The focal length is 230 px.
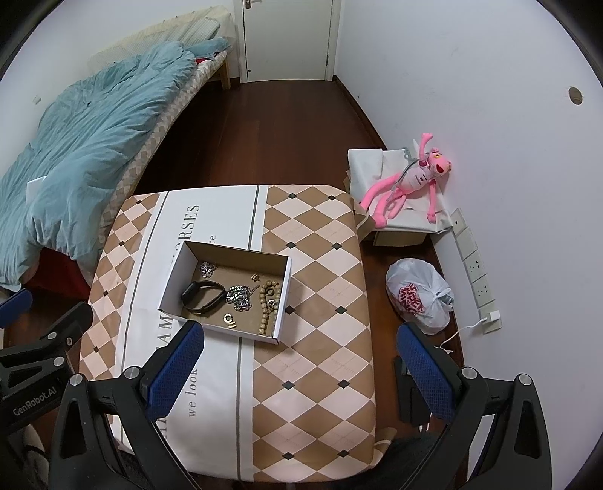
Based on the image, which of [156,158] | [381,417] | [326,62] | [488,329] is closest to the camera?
[488,329]

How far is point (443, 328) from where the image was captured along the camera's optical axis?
0.709 metres

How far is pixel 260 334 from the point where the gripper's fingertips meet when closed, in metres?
0.233

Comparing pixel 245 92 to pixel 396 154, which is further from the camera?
pixel 245 92

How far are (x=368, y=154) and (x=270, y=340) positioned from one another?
898 mm

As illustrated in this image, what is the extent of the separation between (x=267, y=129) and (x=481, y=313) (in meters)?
1.521

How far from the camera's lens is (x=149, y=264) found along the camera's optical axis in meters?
0.392

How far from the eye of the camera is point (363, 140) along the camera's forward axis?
1.343 m

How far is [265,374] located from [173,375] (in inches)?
10.80

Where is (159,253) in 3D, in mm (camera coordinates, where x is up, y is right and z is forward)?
(7, -279, 404)

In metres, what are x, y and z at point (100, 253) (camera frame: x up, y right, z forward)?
(0.008, -0.507, 0.430)

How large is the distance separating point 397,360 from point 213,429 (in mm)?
666

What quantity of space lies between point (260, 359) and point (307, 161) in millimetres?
1114

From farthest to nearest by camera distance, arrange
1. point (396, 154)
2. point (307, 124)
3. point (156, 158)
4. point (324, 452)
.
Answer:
point (307, 124), point (156, 158), point (396, 154), point (324, 452)

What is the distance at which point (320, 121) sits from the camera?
4.707ft

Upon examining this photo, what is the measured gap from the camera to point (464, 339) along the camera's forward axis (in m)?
0.648

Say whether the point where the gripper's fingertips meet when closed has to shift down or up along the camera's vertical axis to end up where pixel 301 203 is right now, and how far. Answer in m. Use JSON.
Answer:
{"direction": "up", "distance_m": 0.146}

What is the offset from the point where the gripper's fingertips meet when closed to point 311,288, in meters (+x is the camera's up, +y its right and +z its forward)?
(-0.018, 0.018, 0.256)

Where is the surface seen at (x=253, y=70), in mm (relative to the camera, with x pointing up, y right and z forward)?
(1832, -451, 1716)

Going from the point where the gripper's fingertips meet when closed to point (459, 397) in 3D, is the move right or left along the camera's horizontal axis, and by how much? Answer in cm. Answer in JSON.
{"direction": "right", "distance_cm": 5.4}

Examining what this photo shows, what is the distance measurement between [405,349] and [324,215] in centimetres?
38.5

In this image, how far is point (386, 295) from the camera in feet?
2.757

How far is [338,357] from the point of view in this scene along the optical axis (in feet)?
1.089

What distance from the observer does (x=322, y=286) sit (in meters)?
0.387

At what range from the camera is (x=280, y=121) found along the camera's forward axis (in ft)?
4.630

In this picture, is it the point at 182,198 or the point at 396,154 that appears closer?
the point at 182,198

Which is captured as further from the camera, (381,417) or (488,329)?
(381,417)
